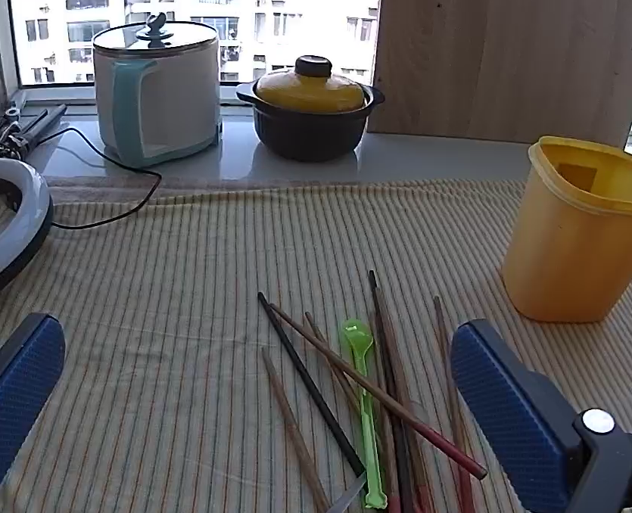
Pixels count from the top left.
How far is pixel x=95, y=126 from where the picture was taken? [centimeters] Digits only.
62.3
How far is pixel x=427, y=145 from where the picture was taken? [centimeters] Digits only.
68.5
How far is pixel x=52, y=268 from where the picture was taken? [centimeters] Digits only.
38.8
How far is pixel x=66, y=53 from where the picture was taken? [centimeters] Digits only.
65.3
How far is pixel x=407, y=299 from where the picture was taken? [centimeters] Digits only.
42.0
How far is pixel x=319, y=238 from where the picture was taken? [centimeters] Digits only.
47.4
